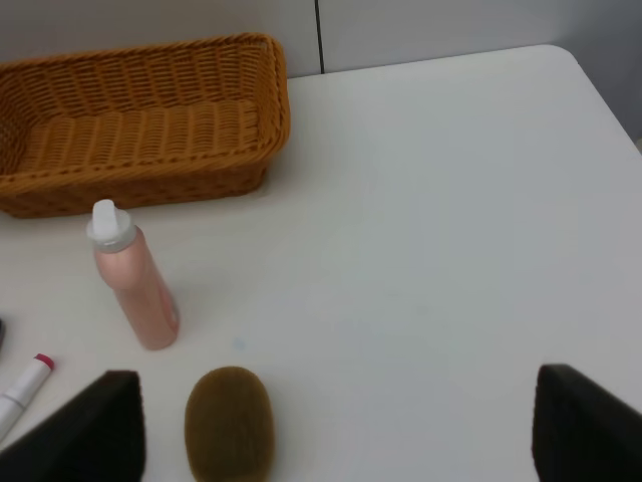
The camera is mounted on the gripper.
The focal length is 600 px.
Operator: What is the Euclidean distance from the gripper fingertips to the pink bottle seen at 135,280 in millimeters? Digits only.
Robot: 291
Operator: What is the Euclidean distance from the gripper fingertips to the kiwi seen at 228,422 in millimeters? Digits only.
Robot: 264
